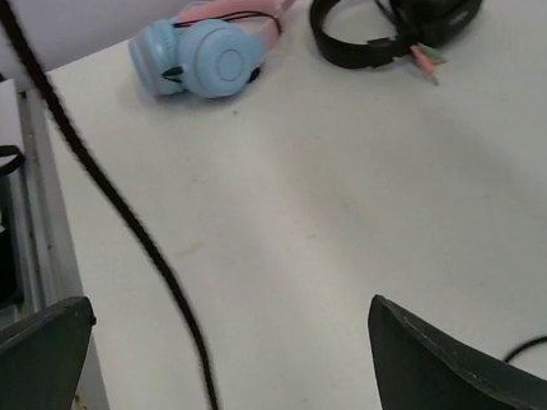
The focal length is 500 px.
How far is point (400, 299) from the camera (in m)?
0.380
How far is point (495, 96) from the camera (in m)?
0.489
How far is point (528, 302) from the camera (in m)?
0.358
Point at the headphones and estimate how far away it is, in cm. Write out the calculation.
Position in the image: (196, 52)
Edges: (132, 62), (278, 38)
Size in pixels = sqrt((278 - 132)**2 + (62 - 38)**2) = 148 px
Physical size ~ 16.4 cm
Distance from the camera = focal length * physical size / size in pixels = 500 * 16.4 / 148 = 55.4 cm
